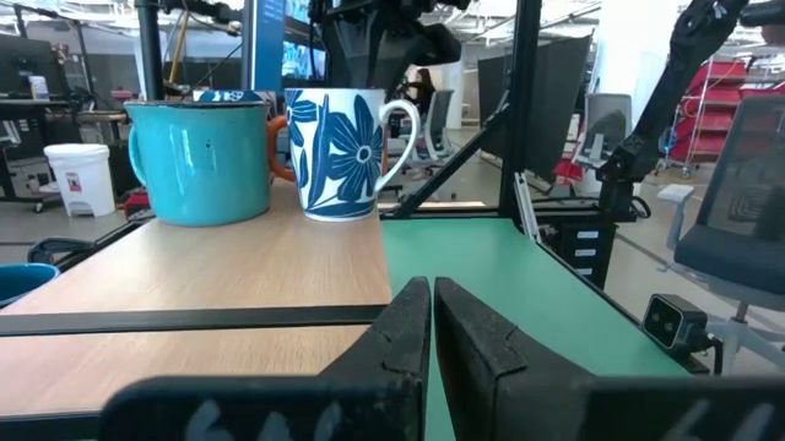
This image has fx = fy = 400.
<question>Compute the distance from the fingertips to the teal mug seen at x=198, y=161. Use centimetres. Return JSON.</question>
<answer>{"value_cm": 26.0}</answer>
